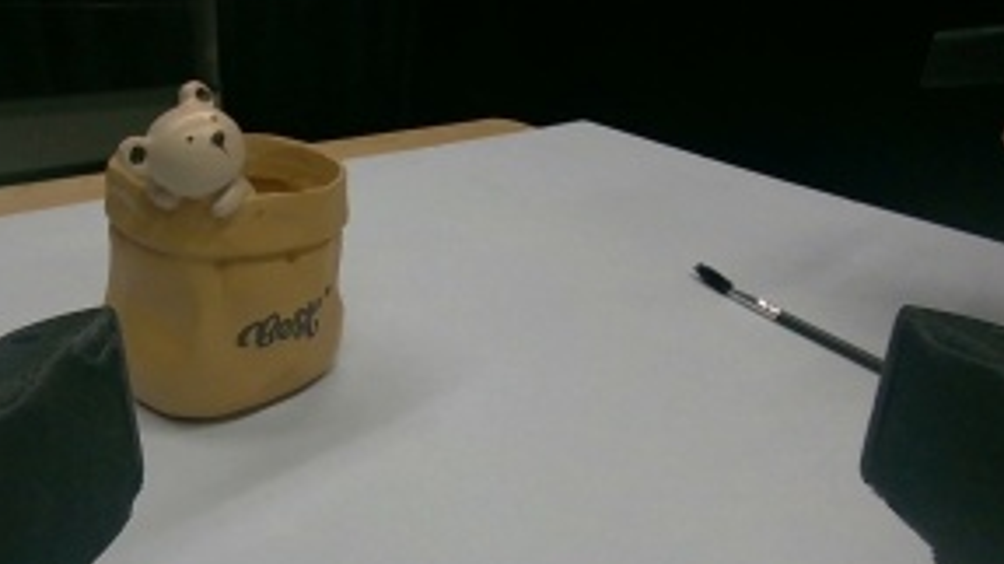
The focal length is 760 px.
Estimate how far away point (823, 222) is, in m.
0.530
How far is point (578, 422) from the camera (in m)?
0.284
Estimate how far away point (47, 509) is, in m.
0.070
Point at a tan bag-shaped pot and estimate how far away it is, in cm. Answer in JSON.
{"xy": [222, 285], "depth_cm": 23.3}
